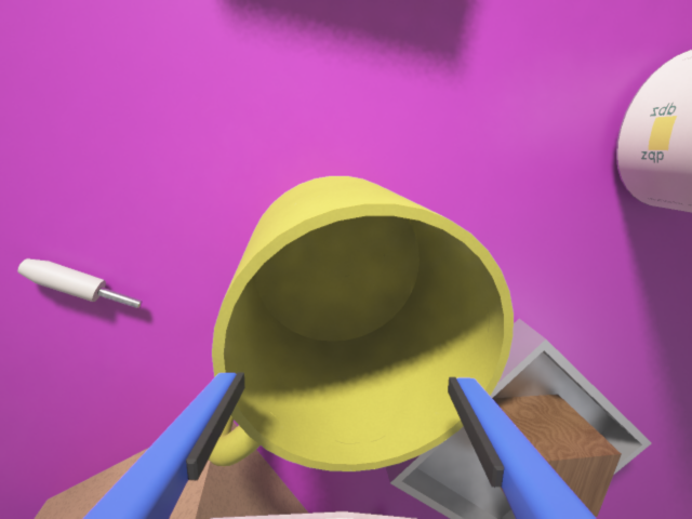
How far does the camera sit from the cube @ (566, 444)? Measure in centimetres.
18.0 centimetres
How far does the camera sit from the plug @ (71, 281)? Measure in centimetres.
14.7 centimetres
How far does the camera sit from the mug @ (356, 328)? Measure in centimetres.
18.1 centimetres
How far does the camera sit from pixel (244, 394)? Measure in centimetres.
10.6 centimetres
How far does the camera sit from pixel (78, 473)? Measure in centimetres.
18.9 centimetres
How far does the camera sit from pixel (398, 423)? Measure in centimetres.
12.5 centimetres
